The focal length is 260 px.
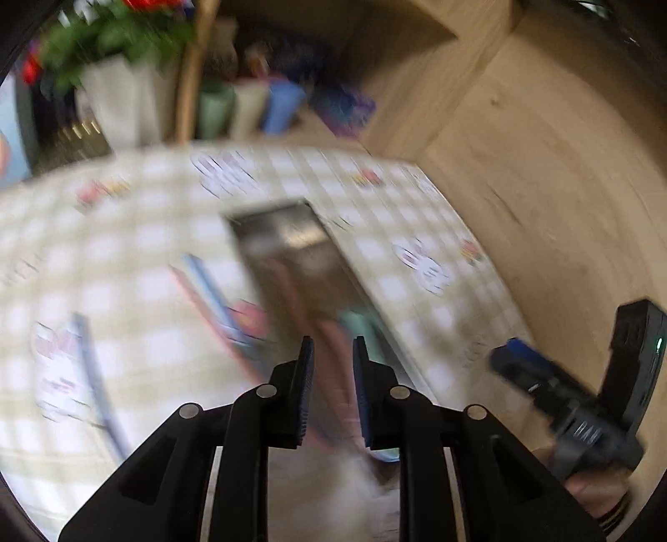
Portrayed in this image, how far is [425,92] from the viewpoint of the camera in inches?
15.62

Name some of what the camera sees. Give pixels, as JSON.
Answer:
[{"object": "tray", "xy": [288, 234]}]

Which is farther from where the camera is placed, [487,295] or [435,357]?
[487,295]

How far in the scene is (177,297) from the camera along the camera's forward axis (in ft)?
0.677

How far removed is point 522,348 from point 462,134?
1.626 ft

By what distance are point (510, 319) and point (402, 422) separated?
1.527 ft

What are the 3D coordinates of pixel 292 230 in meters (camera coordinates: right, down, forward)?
(-0.044, -0.053, 0.284)

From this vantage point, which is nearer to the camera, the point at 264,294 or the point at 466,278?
the point at 264,294

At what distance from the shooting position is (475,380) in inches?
11.37

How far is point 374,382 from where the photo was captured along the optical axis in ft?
0.289

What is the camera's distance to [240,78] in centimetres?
39.7

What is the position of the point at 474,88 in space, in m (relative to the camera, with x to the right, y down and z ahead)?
(0.323, -0.430, 0.396)

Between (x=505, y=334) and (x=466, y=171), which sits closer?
(x=505, y=334)

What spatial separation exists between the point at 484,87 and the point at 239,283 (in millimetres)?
622

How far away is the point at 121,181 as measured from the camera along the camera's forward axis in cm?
23.7

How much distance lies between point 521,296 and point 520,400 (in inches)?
8.88

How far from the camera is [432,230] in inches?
17.25

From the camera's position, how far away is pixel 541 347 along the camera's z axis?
0.399 meters
